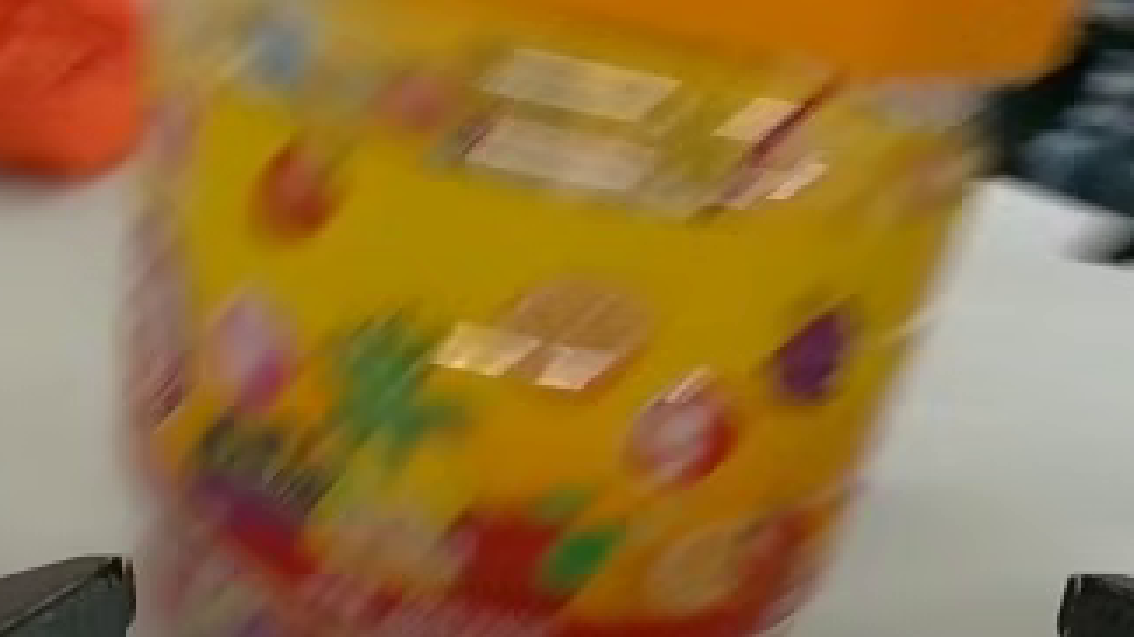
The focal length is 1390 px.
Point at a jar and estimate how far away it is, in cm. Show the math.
Pixel: (551, 526)
Opposite edges: (132, 277), (915, 323)
Size in the image = √((915 - 132)² + (323 - 277)²) = 784 px
Physical size ≈ 12.6 cm
Depth = focal length · physical size / size in the image = 1390 · 12.6 / 784 = 22.3 cm
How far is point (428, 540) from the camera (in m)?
0.211
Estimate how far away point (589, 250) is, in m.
0.186
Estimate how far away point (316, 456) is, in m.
0.211
